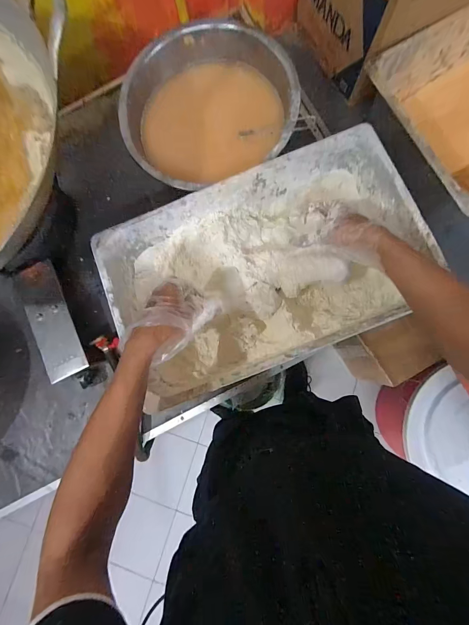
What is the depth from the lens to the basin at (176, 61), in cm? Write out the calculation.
Edge pixels: (117, 107), (300, 107)
Actual size parallel to the image plane ≈ 36.8 cm
Apparent size = 300 - 117 = 183 px
Focal length ≈ 300 px
Distance from the camera = focal length · actual size / apparent size = 300 · 36.8 / 183 = 60.3 cm
